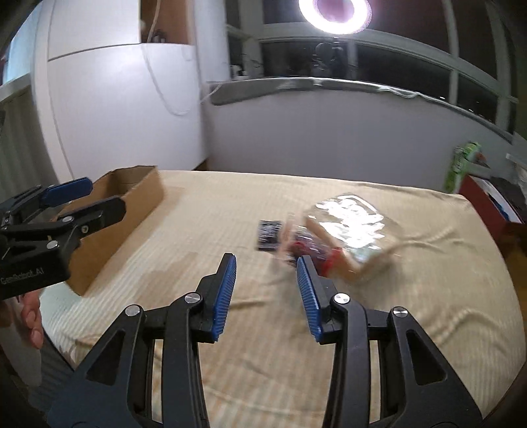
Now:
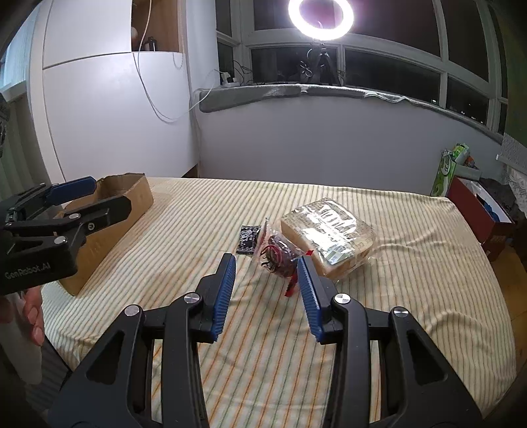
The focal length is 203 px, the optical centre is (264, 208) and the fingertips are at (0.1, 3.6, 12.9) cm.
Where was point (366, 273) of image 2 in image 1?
[390, 271]
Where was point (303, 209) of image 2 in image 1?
[325, 204]
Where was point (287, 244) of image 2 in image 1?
[314, 241]
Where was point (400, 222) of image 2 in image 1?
[420, 219]
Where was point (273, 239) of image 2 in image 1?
[299, 235]
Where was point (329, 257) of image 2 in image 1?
[356, 254]
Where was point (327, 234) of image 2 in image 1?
[352, 230]
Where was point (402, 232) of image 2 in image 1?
[423, 230]
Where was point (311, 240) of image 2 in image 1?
[337, 237]
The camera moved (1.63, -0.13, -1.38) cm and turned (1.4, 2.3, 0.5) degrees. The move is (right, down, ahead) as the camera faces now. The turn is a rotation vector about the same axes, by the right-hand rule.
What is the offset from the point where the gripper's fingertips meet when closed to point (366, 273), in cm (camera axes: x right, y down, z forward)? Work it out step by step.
In image 1: (390, 271)
Lens distortion: too large to triangulate
Estimated depth ≈ 20.3 cm
Right of the camera ≈ 11.6 cm
Down from the camera ≈ 7.5 cm
From the fingertips = (right, down, depth) − fingertips = (11.6, 7.5, 20.3) − (0.1, 3.6, 12.9) = (11.5, 3.9, 7.4) cm
Is that point where the fingertips would close? no
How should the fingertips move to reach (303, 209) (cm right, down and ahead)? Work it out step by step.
In image 1: (325, 204)
Lens distortion: too large to triangulate
Estimated depth ≈ 25.5 cm
Right of the camera = (x − centre x) × depth / focal length = (303 − 264) × 25.5 / 203 = 4.9 cm
Down from the camera = (y − centre y) × depth / focal length = (209 − 208) × 25.5 / 203 = 0.1 cm
From the fingertips = (right, down, depth) − fingertips = (4.9, 0.1, 25.5) − (0.1, 3.6, 12.9) = (4.8, -3.5, 12.6) cm
Is that point where the fingertips would close? no
